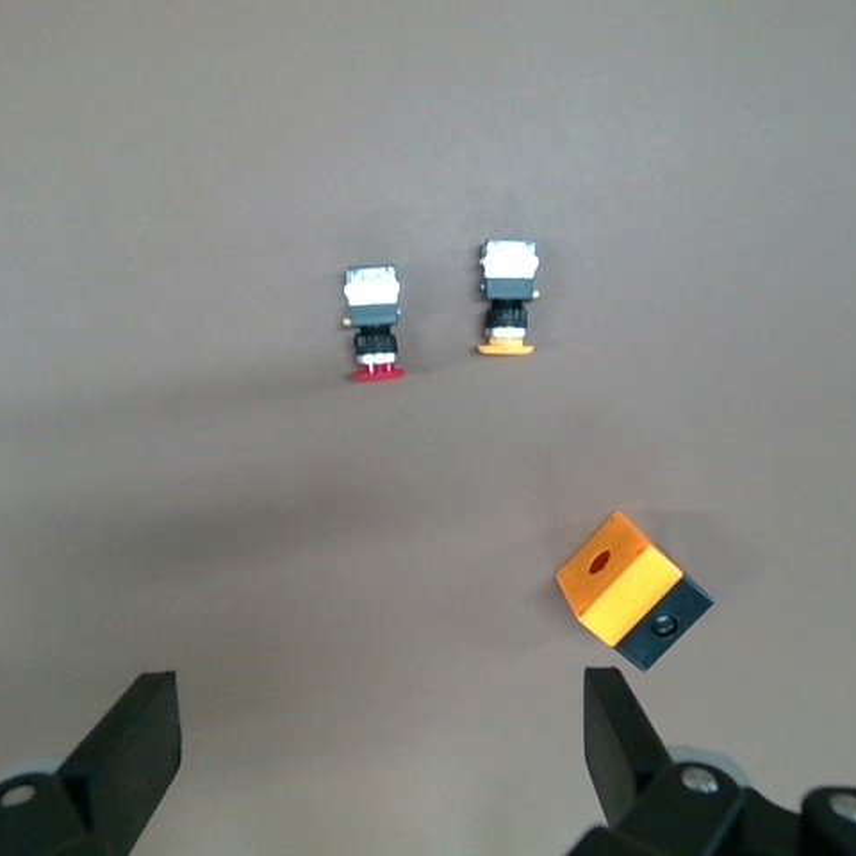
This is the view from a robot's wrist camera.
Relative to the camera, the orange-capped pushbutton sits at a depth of 47 cm.
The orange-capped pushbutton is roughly 7 cm across.
